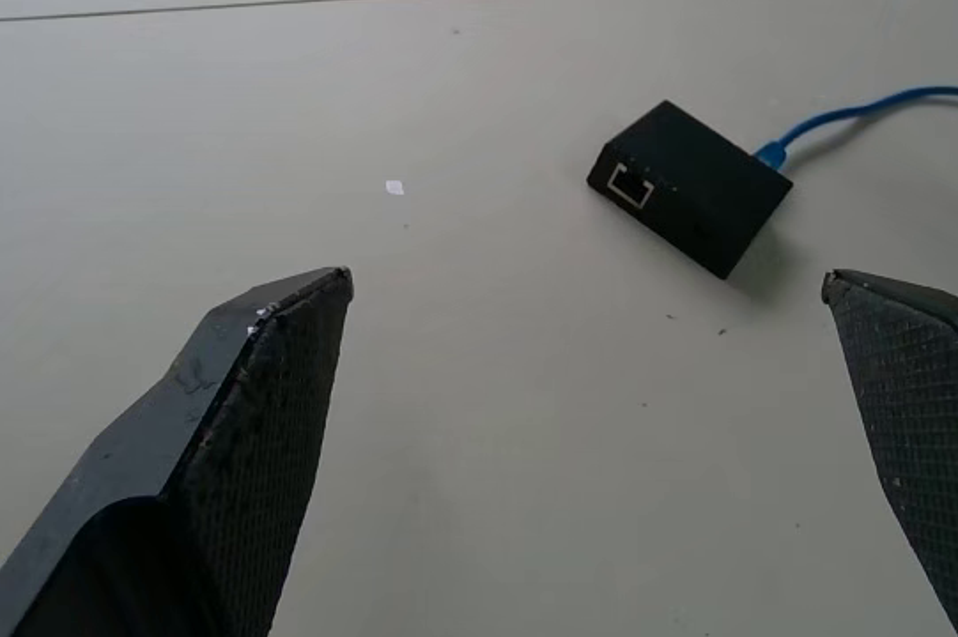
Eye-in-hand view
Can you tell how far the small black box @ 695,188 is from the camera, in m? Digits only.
0.235
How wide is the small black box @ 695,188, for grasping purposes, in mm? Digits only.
56
